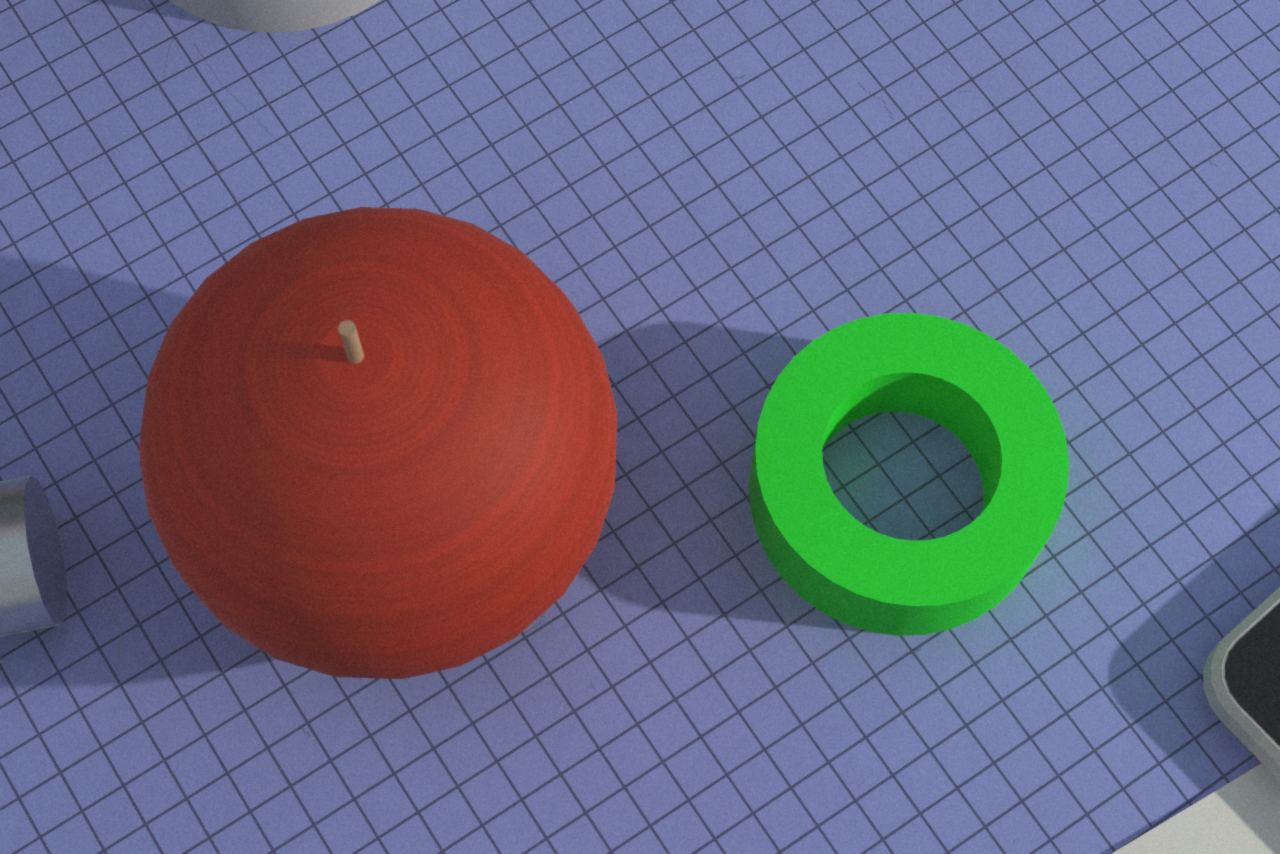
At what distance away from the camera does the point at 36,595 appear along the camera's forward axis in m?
0.338

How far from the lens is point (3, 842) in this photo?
34.3 cm

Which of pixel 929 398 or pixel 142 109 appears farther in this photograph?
pixel 142 109

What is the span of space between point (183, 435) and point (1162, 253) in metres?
0.195

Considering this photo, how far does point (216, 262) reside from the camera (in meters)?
0.385

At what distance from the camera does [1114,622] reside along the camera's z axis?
0.360m

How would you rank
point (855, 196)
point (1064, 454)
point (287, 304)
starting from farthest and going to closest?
point (855, 196), point (1064, 454), point (287, 304)

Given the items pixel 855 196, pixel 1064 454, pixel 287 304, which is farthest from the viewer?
pixel 855 196

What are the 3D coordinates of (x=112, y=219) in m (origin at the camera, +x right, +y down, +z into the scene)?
(-0.104, -0.041, 0.388)

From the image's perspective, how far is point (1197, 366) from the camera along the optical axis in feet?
1.243

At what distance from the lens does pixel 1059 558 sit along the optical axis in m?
0.364

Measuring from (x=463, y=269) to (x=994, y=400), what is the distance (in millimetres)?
104

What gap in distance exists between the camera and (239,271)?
1.027 ft

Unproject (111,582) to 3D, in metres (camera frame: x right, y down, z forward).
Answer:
(-0.096, 0.028, 0.361)

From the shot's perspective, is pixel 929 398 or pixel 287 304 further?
pixel 929 398

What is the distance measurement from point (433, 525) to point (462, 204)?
110 millimetres

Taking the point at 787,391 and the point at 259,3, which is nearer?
the point at 787,391

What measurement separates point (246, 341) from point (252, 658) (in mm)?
77

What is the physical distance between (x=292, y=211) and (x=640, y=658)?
0.113 metres

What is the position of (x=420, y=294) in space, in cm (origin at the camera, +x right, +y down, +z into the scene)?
(-3.4, -2.0, 30.4)

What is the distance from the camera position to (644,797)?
1.140 ft

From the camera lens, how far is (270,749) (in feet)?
1.148

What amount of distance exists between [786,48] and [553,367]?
124 mm
